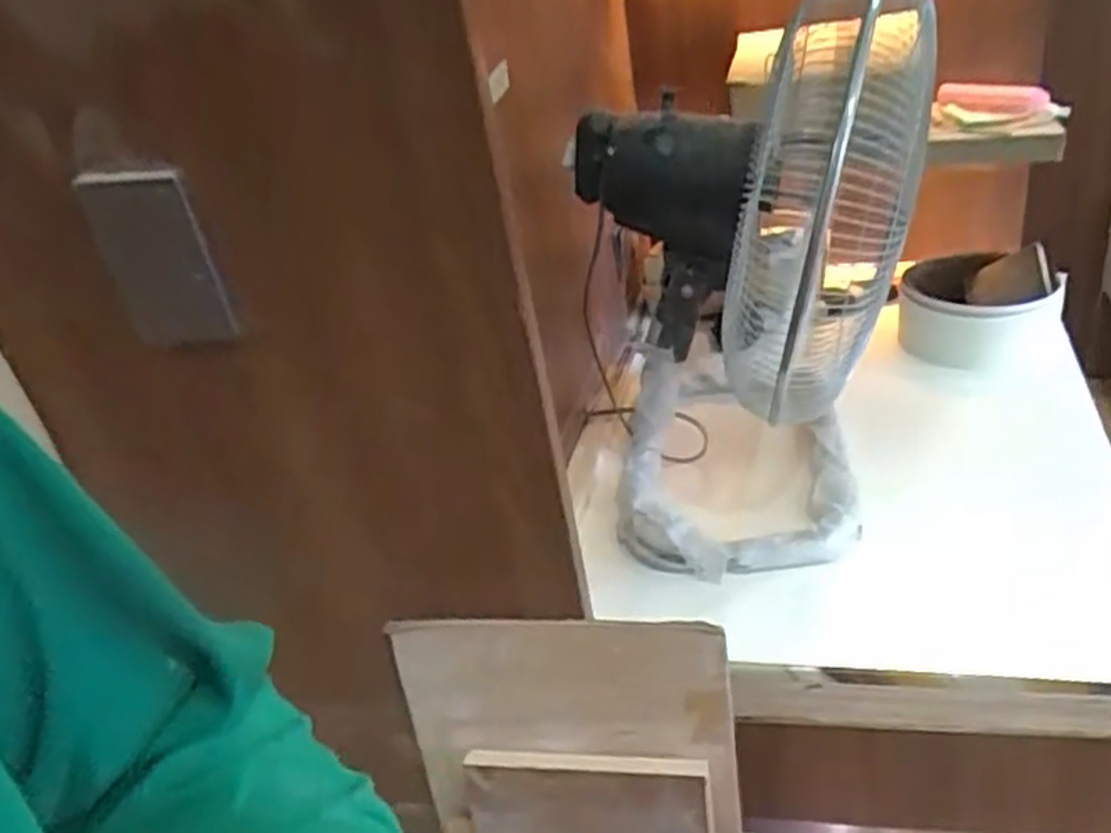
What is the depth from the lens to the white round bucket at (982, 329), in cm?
129.1
